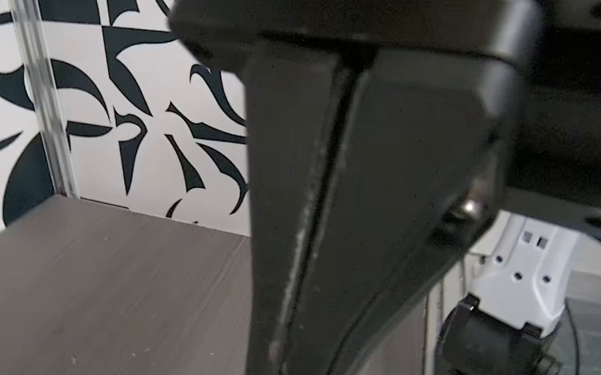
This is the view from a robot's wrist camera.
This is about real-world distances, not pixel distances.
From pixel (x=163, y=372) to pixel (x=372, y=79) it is 49.0 cm.
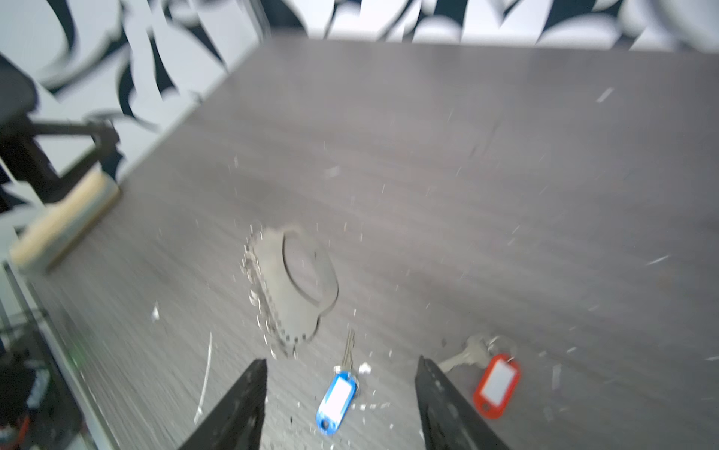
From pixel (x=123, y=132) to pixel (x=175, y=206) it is 28.7 cm.
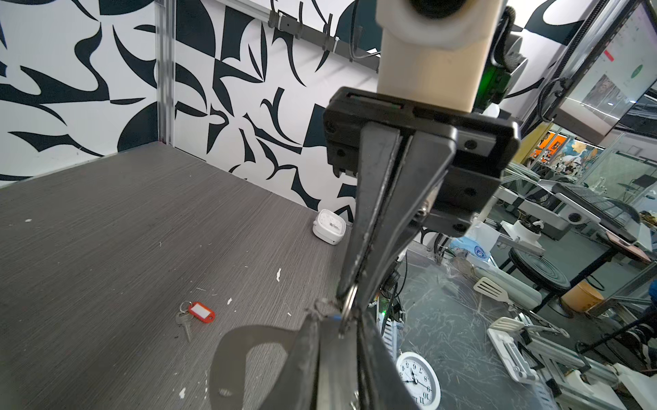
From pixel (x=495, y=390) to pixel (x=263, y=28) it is 98.0 cm.
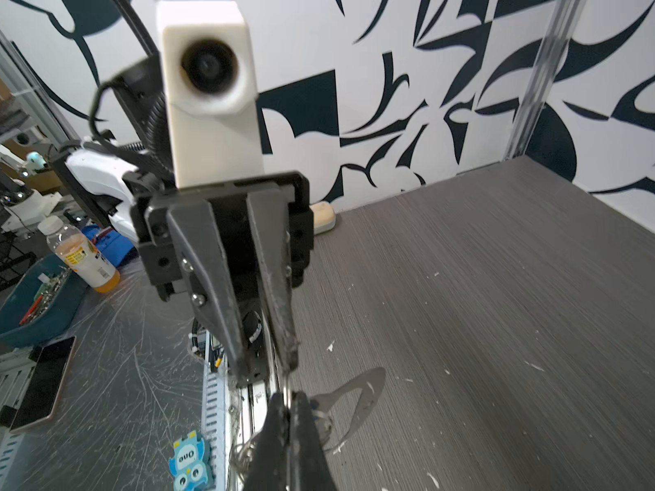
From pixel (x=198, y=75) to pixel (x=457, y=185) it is 74.0 cm.
